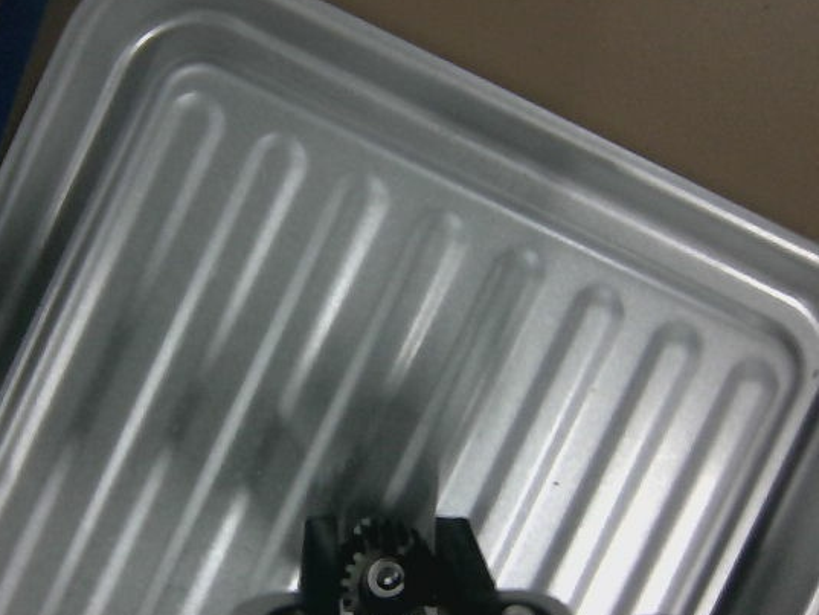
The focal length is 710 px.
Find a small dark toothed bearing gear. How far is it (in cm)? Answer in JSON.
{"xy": [386, 582], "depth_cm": 14.2}
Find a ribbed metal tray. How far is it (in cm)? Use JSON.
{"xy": [285, 273], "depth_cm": 15.9}
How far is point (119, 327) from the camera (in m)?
0.159
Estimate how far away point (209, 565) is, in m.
0.161
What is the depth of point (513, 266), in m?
0.160
